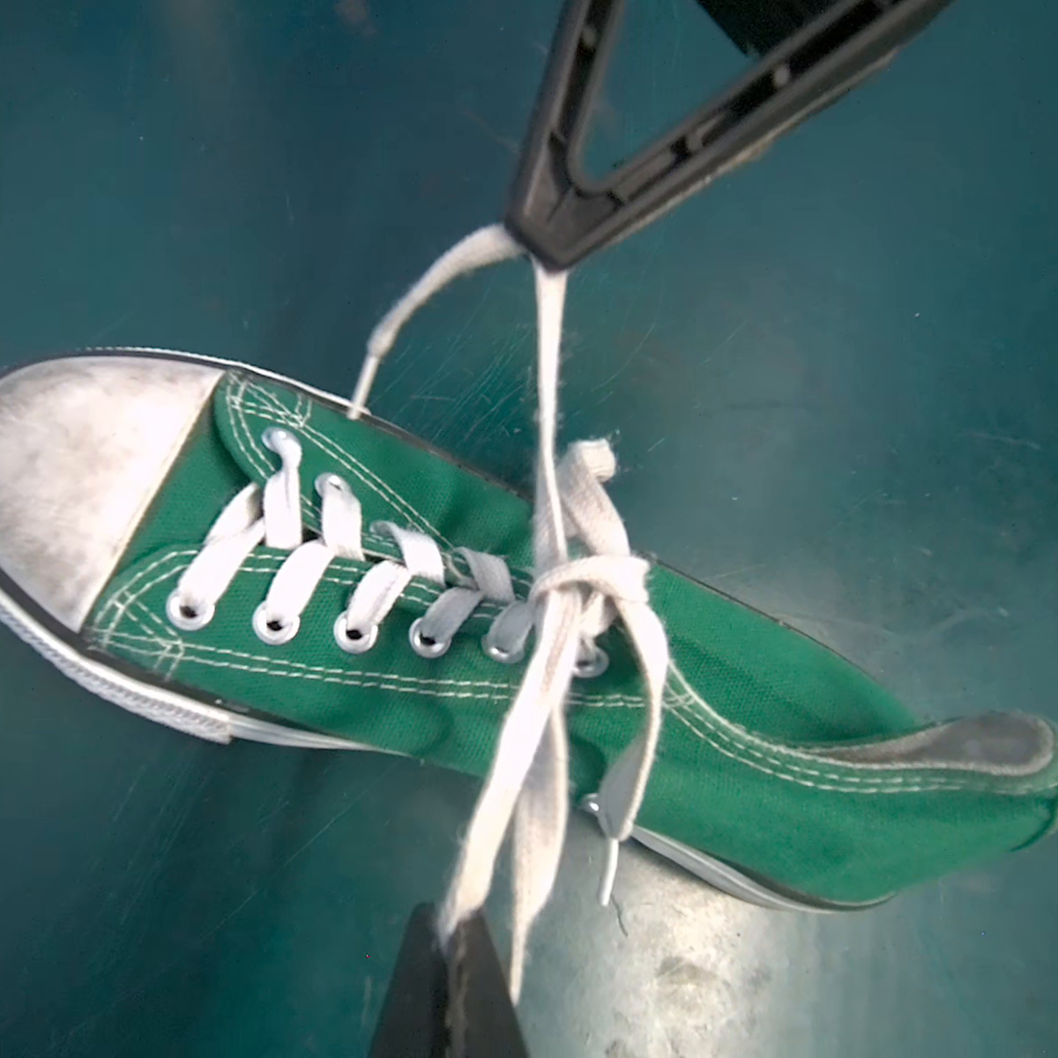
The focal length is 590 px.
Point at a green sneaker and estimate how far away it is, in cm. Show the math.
Position in the image: (270, 570)
Opposite edges: (14, 368), (867, 905)
Span in pixels = √((867 - 14)² + (905 - 368)²) = 1008 px
True span ≈ 23.1 cm
Depth = focal length · true span / span in pixels = 590 · 23.1 / 1008 = 13.5 cm
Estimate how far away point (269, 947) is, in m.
0.147
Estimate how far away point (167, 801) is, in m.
0.153
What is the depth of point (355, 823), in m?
0.158
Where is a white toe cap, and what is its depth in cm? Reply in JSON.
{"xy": [63, 446], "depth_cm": 13.4}
